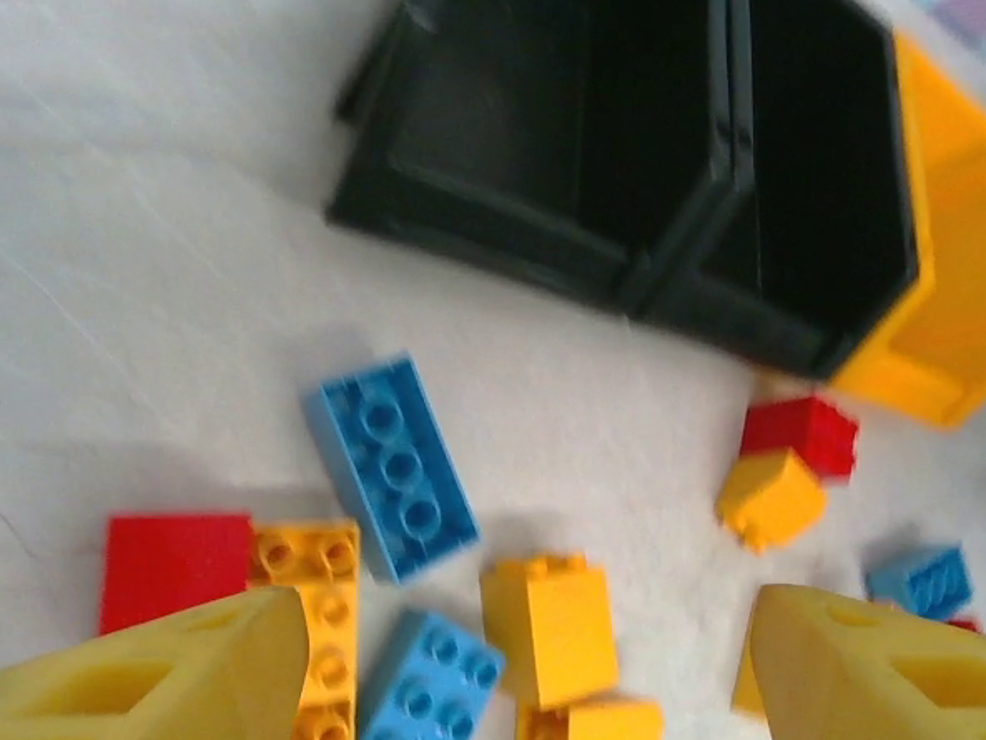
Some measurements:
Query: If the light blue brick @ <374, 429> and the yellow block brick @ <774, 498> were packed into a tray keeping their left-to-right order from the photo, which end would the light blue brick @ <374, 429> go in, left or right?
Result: Left
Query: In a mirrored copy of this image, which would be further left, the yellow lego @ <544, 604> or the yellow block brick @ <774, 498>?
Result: The yellow block brick
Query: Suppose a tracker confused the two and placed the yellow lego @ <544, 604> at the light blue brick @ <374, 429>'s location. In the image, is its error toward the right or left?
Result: Left
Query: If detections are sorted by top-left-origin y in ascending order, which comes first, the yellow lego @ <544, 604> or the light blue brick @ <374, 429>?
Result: The light blue brick
